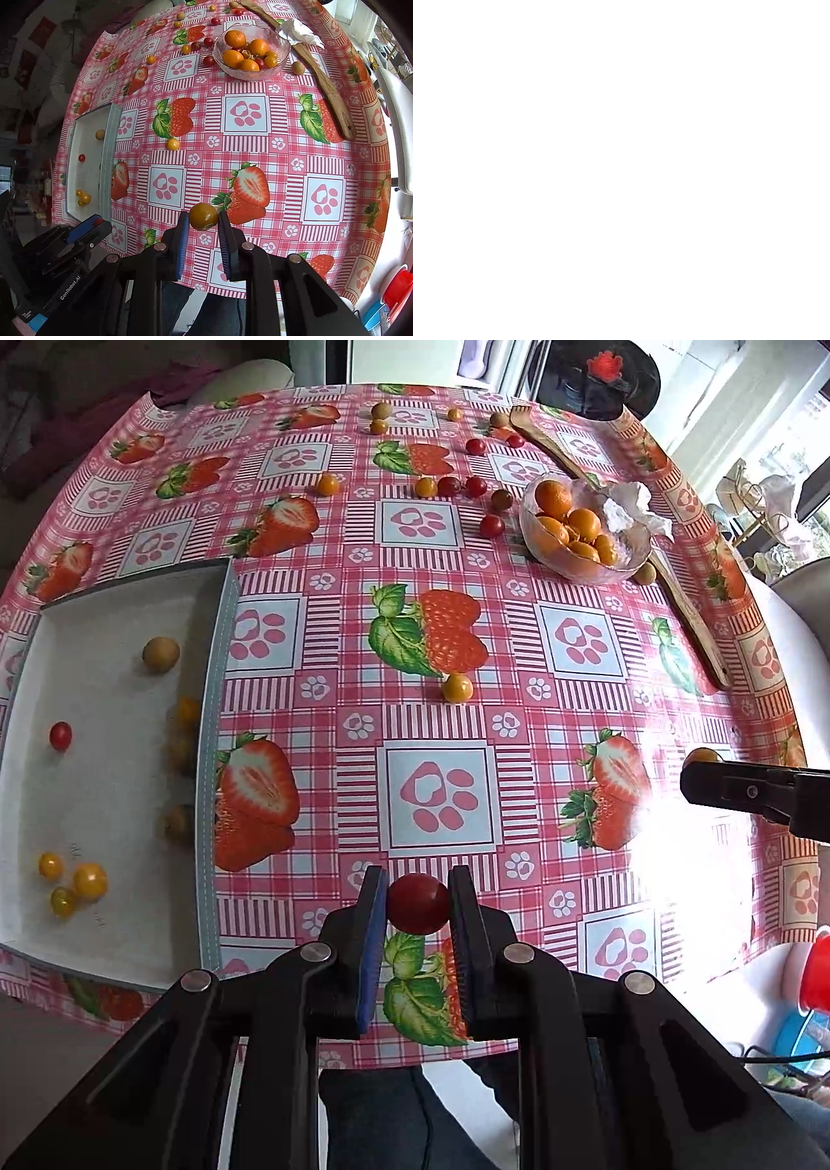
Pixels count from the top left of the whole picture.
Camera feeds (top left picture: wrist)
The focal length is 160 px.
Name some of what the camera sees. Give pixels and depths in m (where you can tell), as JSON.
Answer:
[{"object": "long wooden spoon", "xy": [325, 85]}, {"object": "glass bowl", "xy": [282, 61]}, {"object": "yellow-brown cherry tomato", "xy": [203, 216], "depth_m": 0.109}, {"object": "brownish round fruit", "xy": [298, 68], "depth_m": 0.177}]

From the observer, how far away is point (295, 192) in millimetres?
194

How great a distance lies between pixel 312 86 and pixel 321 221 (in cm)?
21.5

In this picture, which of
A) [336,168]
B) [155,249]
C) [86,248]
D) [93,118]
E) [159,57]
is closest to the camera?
[155,249]

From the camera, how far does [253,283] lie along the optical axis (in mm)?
50

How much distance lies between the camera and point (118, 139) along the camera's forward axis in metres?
0.311

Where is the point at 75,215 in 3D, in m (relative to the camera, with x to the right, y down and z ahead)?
(-0.374, 0.114, 0.349)

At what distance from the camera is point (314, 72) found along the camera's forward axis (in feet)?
0.577

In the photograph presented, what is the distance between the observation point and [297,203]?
19.2 cm

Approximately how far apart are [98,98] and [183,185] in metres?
0.405

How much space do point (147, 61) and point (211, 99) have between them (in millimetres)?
217

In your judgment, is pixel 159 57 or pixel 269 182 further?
pixel 159 57

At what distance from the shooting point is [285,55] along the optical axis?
16.8 cm

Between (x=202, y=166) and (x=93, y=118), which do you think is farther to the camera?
(x=93, y=118)

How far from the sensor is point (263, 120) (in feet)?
0.701

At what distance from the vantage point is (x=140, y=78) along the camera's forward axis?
0.307 meters

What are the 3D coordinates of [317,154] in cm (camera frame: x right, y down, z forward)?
(16.5, -3.2, 18.4)

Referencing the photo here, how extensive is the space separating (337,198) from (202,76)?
12.02 inches
